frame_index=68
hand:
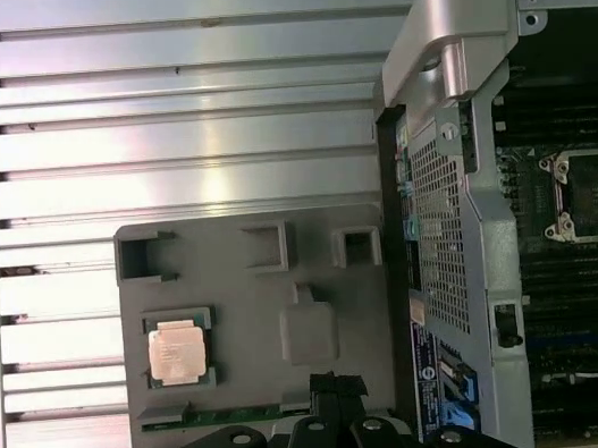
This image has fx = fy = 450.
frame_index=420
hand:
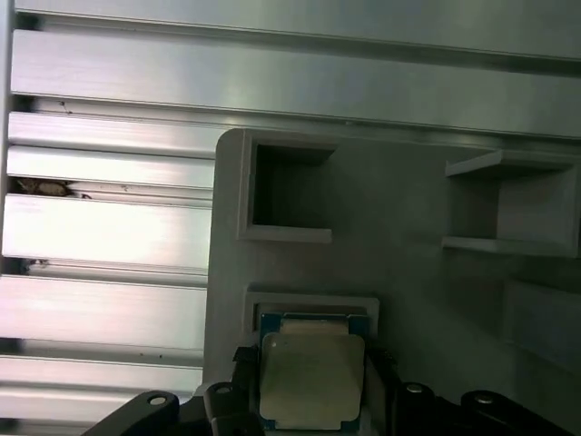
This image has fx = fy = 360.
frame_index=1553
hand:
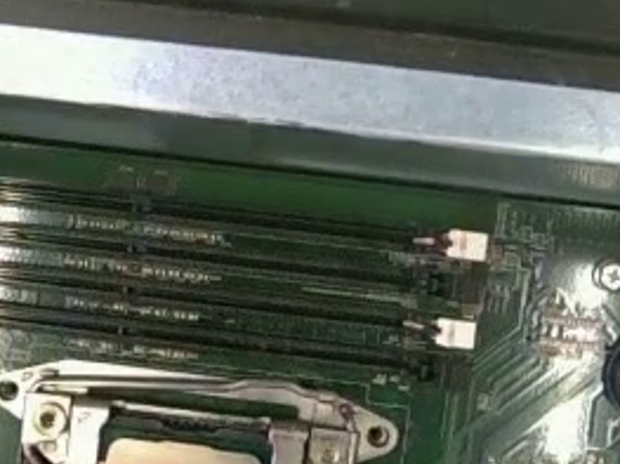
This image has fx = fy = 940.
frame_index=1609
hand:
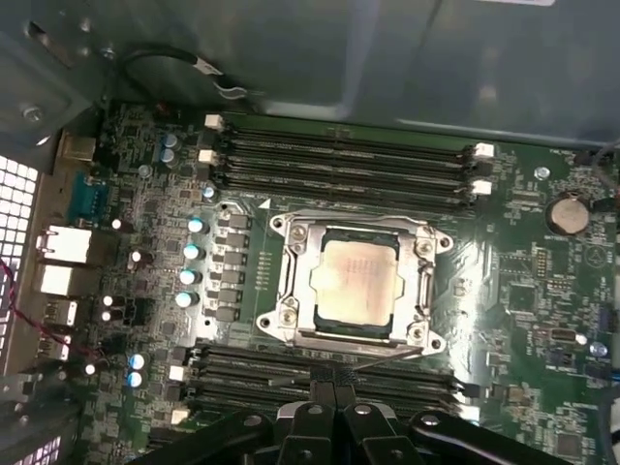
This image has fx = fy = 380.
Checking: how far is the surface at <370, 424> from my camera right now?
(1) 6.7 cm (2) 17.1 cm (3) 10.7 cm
(3)
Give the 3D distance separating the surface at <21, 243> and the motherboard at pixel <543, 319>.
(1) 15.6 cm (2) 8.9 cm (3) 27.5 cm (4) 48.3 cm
(3)
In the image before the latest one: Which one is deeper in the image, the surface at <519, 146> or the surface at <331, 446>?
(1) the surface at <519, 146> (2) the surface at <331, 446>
(2)
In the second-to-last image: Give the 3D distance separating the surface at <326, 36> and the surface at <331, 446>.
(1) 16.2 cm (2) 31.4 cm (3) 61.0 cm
(1)
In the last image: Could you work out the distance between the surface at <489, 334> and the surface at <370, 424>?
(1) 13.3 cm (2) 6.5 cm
(1)
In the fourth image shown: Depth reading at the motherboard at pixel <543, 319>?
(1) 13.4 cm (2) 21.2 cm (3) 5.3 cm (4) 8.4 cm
(2)
